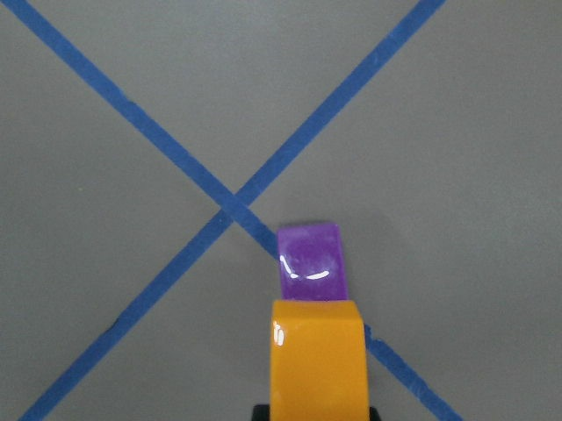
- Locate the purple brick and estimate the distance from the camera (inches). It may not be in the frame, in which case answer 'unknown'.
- (x=312, y=262), 7.7 in
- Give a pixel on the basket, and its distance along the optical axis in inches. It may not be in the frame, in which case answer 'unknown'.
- unknown
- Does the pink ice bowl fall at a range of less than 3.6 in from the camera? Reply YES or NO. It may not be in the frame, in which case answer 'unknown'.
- unknown
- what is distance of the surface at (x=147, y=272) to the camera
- Approximately 8.8 in.
